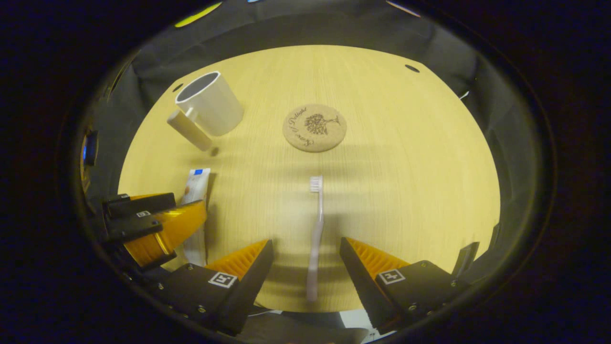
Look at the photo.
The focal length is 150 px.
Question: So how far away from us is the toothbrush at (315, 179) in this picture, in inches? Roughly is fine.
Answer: The depth is 7 in.

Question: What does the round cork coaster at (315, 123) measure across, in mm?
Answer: Around 89 mm, I'd say.

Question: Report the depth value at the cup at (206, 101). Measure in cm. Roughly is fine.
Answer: 14 cm from the camera.

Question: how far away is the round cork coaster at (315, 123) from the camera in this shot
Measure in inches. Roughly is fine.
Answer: I'd estimate 8 in.

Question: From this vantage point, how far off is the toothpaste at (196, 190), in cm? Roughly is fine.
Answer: Its depth is about 15 cm.

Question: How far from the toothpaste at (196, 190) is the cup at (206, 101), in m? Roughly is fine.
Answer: Estimated: 0.12 m.

